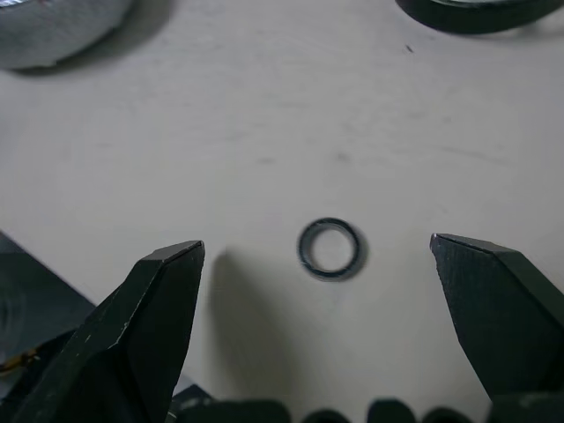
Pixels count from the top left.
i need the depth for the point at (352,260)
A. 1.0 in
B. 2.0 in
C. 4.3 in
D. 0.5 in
C

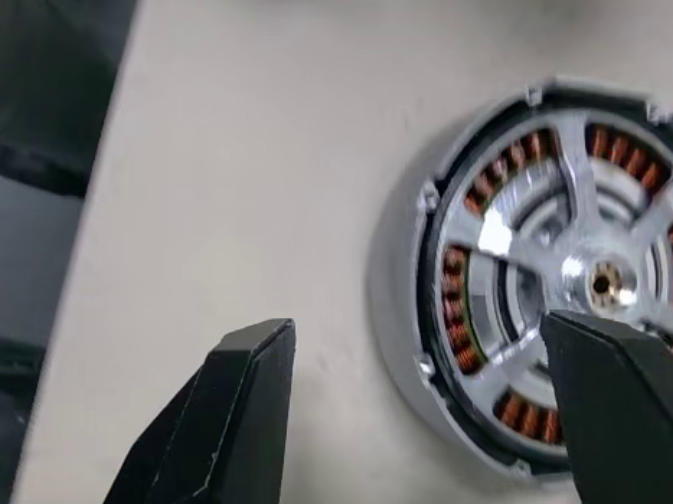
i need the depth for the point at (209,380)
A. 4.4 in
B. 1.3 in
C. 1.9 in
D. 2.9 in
D

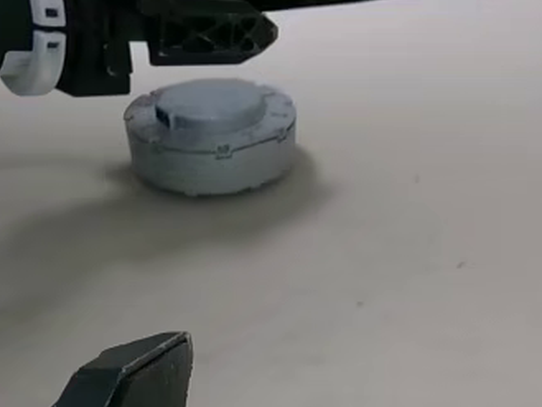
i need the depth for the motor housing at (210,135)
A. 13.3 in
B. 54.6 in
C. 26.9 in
A

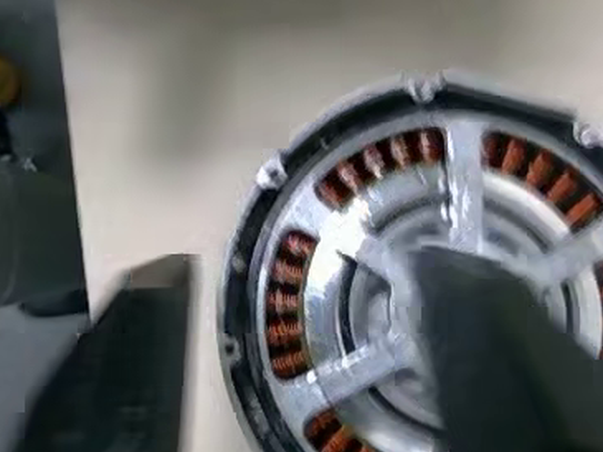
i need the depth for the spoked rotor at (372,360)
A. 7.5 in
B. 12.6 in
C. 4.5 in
C

